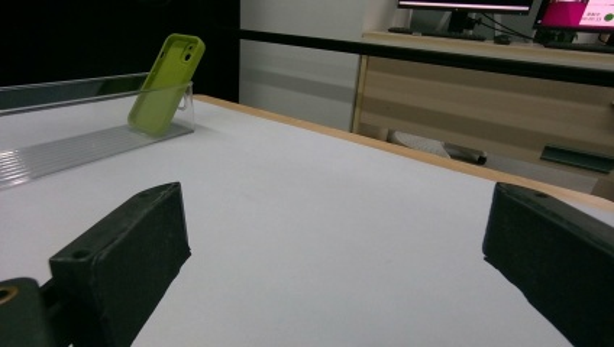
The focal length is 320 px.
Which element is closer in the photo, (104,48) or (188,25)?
(104,48)

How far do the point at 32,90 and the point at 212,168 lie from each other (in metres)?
0.20

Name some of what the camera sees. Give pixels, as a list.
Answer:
- monitors (500, 5)

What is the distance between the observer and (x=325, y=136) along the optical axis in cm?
49.3

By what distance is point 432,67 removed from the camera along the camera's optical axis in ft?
4.33

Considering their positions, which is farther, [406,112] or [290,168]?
[406,112]

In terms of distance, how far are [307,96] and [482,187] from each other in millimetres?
1367

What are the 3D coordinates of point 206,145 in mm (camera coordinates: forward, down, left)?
(435, -39, 138)

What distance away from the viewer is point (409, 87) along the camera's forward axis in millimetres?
1397

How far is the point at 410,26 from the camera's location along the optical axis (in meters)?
1.97

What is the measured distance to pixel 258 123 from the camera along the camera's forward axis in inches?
20.79

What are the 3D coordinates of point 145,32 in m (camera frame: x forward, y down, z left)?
(1.132, -0.510, 0.582)

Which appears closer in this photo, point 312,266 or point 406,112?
point 312,266

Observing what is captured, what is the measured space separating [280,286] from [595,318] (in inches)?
7.02

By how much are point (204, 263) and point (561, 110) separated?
1.37 m

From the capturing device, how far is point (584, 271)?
0.217 feet

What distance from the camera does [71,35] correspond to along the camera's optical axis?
3.073ft

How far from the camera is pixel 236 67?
5.102ft
